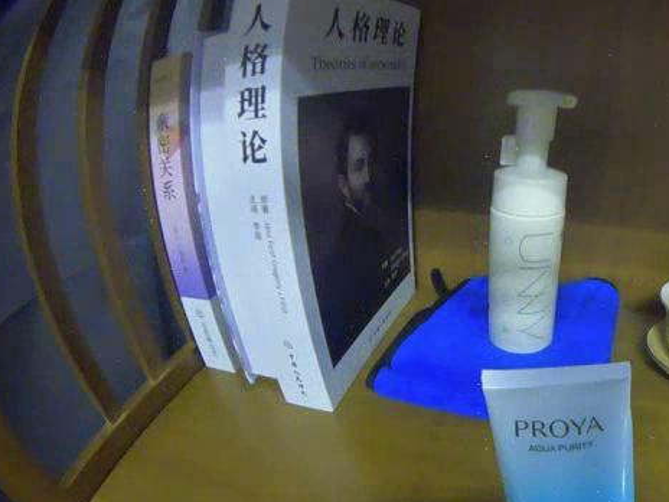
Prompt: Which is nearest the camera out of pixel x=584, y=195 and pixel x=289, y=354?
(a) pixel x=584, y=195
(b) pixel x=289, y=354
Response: (b)

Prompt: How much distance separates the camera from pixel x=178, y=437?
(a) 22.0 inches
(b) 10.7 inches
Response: (b)

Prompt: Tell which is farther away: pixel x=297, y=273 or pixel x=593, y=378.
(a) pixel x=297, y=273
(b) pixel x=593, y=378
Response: (a)

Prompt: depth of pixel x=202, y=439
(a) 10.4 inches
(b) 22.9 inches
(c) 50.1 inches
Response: (a)

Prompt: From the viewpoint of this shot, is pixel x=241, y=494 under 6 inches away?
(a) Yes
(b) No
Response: (b)

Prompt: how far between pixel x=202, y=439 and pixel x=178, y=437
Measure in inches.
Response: 0.8 inches

